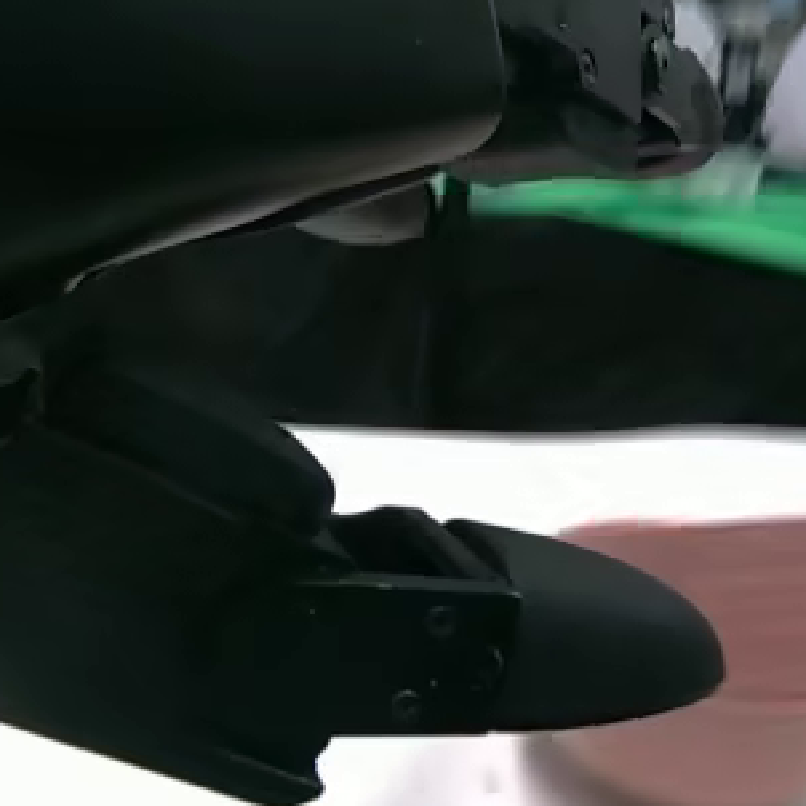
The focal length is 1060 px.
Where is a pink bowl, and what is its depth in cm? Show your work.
Pixel: (804, 596)
Opposite edges: (741, 523), (747, 699)
Size in pixels = √((747 − 741)² + (699 − 523)²) = 176 px
Physical size ≈ 4.7 cm
Distance = focal length × physical size ÷ size in pixels = 1060 × 4.7 ÷ 176 = 28.3 cm
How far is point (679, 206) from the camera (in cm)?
106.7
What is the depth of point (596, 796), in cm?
31.9
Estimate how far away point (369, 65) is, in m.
0.074
